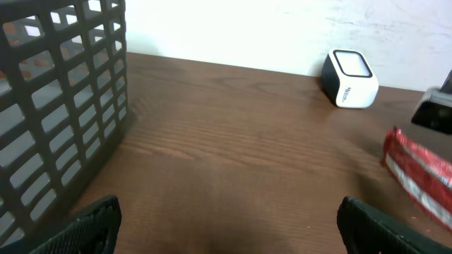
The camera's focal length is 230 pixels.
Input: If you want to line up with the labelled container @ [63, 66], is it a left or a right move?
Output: left
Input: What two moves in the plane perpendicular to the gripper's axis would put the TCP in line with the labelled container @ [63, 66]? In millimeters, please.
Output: left 128; up 36
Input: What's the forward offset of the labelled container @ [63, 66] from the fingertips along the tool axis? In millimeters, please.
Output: 111
